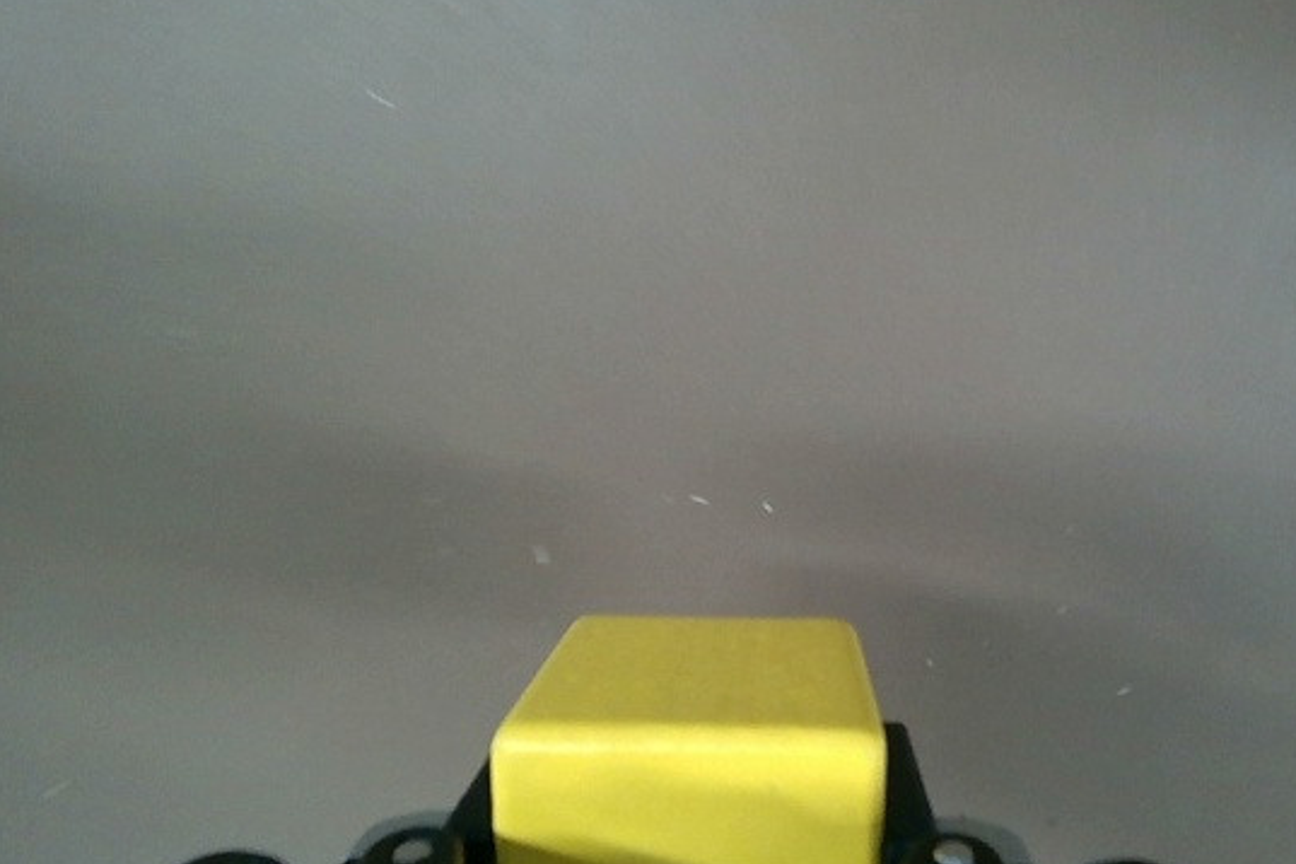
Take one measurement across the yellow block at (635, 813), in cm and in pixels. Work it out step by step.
Physical size ≈ 4.9 cm
Opposite edges: (493, 813), (882, 813)
Size in pixels = 882 − 493 = 389 px
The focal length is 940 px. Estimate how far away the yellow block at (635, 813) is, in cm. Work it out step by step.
Distance from the camera = focal length × physical size ÷ size in pixels = 940 × 4.9 ÷ 389 = 11.8 cm
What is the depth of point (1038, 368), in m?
0.279
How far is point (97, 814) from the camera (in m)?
0.318
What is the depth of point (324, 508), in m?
0.293
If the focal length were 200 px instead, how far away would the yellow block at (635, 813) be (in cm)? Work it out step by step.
Distance from the camera = focal length × physical size ÷ size in pixels = 200 × 4.9 ÷ 389 = 2.5 cm
